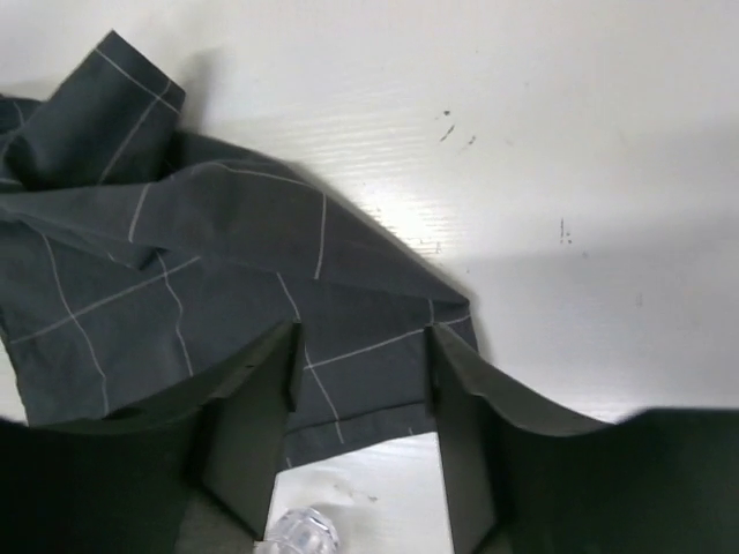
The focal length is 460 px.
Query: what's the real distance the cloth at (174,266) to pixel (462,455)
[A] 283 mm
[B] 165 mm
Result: A
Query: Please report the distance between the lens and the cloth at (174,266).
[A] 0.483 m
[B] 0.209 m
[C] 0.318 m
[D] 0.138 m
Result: C
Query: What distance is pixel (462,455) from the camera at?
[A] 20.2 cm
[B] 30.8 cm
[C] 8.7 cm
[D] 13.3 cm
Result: C
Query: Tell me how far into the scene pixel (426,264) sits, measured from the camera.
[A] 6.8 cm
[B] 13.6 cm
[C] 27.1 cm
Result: C
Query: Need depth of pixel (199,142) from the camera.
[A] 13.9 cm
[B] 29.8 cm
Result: B
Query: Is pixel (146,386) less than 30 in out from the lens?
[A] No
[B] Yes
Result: B
